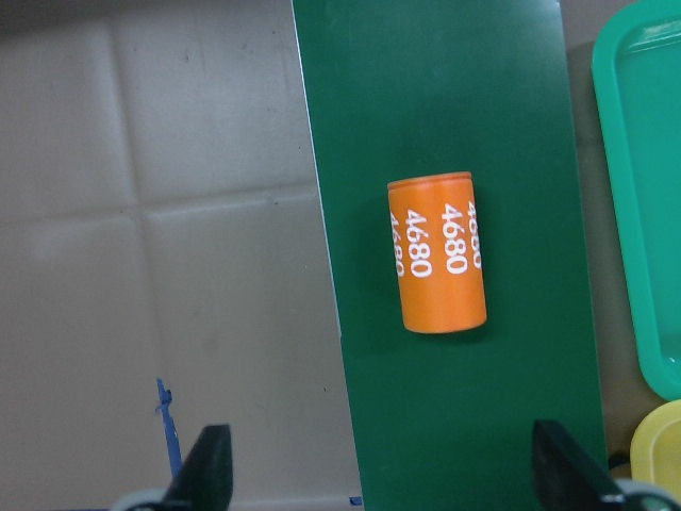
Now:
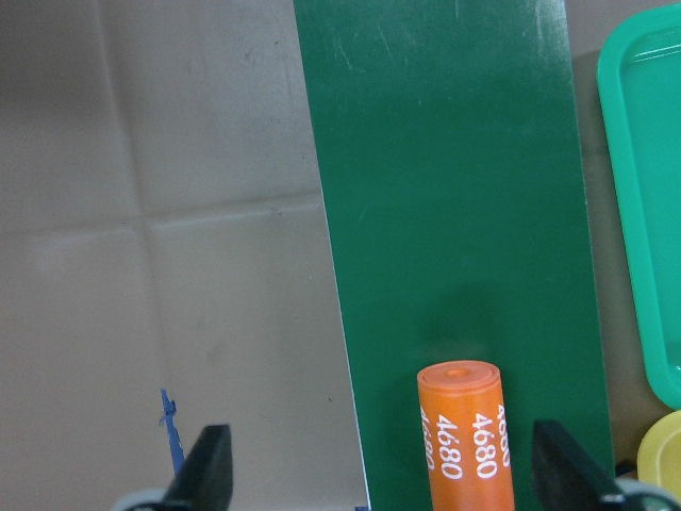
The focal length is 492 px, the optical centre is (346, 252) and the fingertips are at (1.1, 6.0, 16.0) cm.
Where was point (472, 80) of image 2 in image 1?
[467, 68]
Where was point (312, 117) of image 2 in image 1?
[309, 106]
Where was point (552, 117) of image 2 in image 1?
[546, 108]
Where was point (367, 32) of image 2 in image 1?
[366, 16]
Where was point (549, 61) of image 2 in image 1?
[543, 52]
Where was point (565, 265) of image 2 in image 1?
[558, 257]
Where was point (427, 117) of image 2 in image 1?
[421, 105]
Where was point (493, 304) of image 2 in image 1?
[489, 297]
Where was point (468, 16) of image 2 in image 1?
[465, 6]
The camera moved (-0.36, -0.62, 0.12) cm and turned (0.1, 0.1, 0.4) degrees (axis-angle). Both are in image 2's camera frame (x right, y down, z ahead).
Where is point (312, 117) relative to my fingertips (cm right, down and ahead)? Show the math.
Match in image 1: (309, 106)
Lens distortion: small
With the camera's turn undone = (309, 106) rotated by (-0.1, -0.1, -0.4) degrees = (307, 107)
Shift in y = 107 - 117 = -10 px
Pixels from centre = 107 - 252 = -145 px
Depth = (focal length * move down - pixels from centre * move ahead) / shift = (492 * (-0.62) - (-145) * 0.12) / (-10) = (-305.04 - (-17.4)) / (-10) = -287.64 / (-10) = 28.8 cm
Right of the camera = (x - centre x) * depth / focal length = (312 - 346) * 28.8 / 492 = -2.0 cm
Down from the camera = (y - centre y) * depth / focal length = (117 - 252) * 28.8 / 492 = -7.9 cm
Offset = (right, down, depth) - fingertips = (-2.0, -7.9, 28.8) - (1.1, 6.0, 16.0) = (-3.1, -13.9, 12.8) cm
Would closing now pinch that exact spot? no
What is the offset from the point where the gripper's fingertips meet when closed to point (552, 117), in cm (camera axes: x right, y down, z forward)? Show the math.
Match in image 1: (546, 108)
Lens distortion: small
With the camera's turn undone = (546, 108) rotated by (-0.1, -0.1, -0.4) degrees = (544, 108)
Shift in y = 108 - 117 = -9 px, too small to triangulate
Estimated depth ~ 27.4 cm
Right of the camera = (x - centre x) * depth / focal length = (552 - 346) * 27.4 / 492 = 11.5 cm
Down from the camera = (y - centre y) * depth / focal length = (117 - 252) * 27.4 / 492 = -7.5 cm
Offset = (right, down, depth) - fingertips = (11.5, -7.5, 27.4) - (1.1, 6.0, 16.0) = (10.4, -13.5, 11.4) cm
Would closing now pinch that exact spot? no
